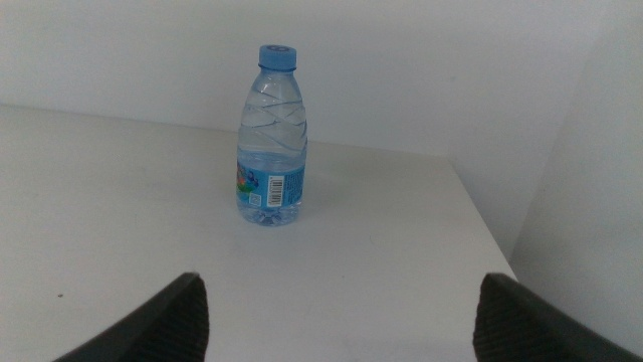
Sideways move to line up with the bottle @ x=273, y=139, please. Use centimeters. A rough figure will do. Left: 5 cm.
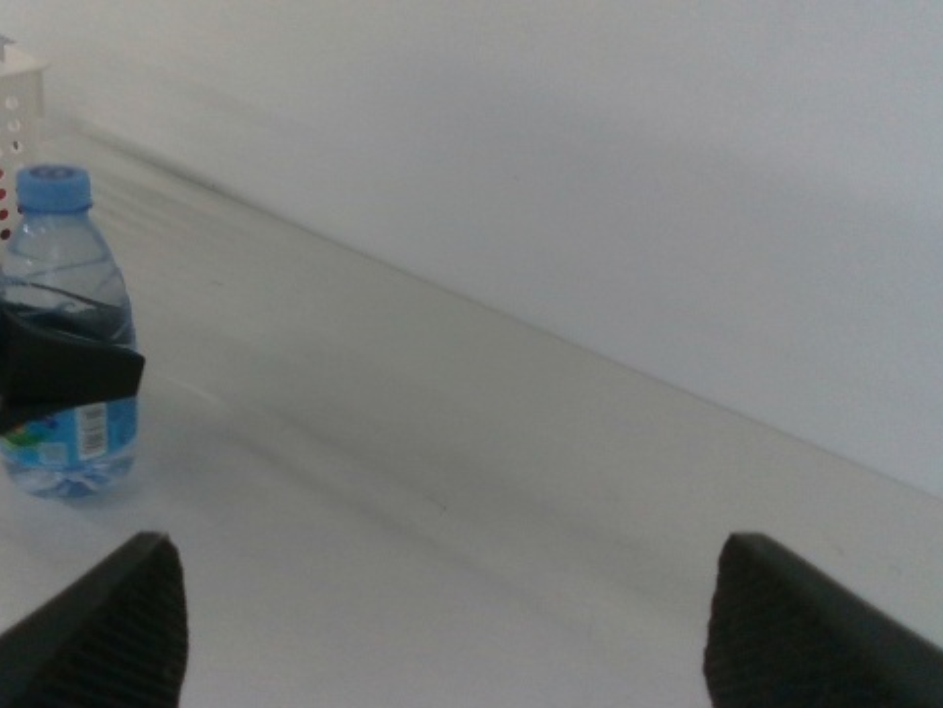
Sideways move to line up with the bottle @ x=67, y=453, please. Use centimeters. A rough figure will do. Left: 17 cm.
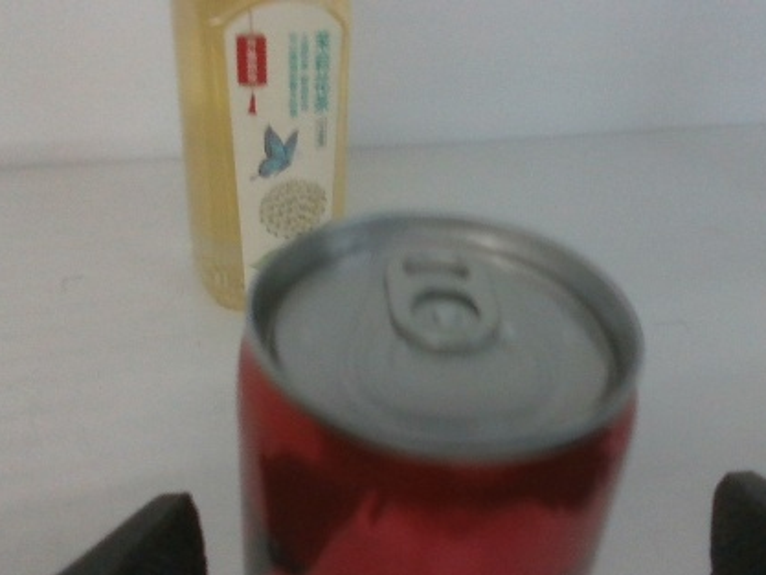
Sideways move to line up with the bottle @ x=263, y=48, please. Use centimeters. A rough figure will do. Left: 6 cm.
